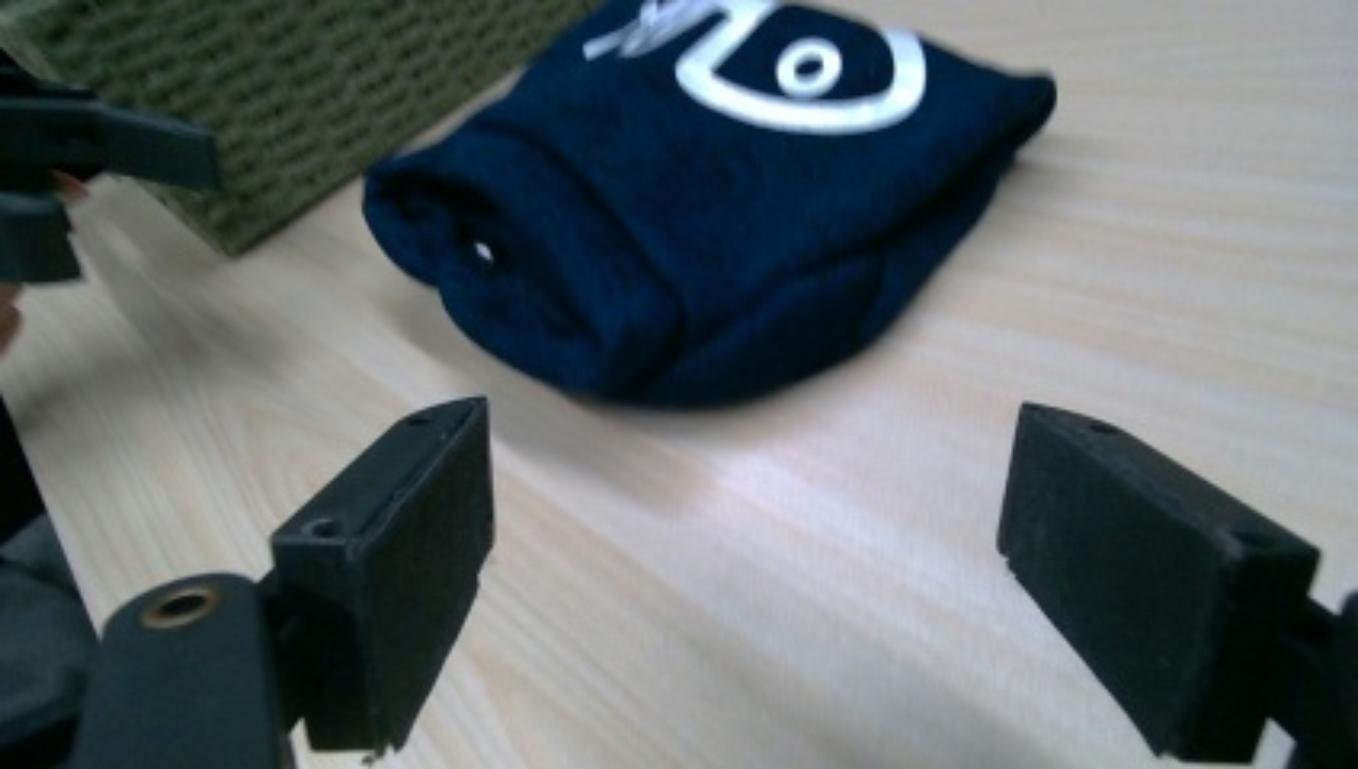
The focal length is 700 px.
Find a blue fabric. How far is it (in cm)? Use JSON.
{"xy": [715, 245], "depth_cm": 18.6}
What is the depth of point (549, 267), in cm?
19.2
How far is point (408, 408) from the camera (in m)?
0.23
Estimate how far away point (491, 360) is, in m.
0.23
